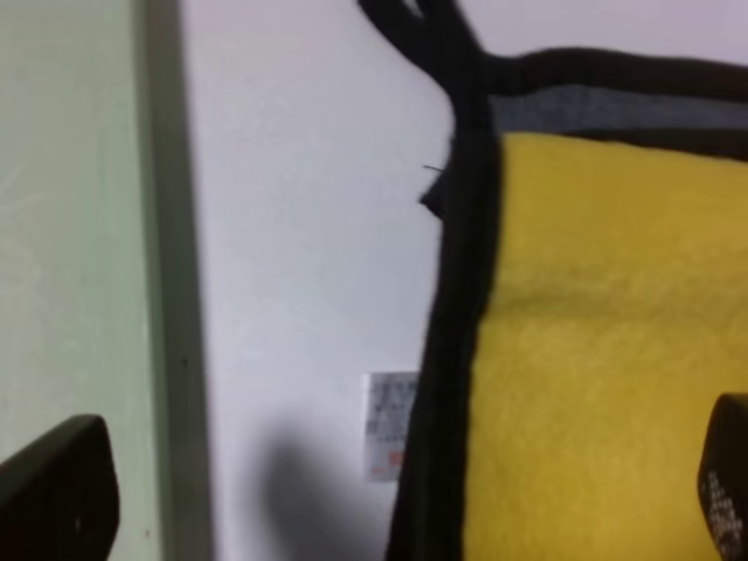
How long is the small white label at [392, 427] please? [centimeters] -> 2.6 cm
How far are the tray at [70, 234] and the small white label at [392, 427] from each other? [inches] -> 3.9 in
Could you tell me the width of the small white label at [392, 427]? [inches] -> 0.4 in
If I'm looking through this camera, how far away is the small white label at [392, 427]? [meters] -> 0.175 m
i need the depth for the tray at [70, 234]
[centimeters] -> 19.1 cm
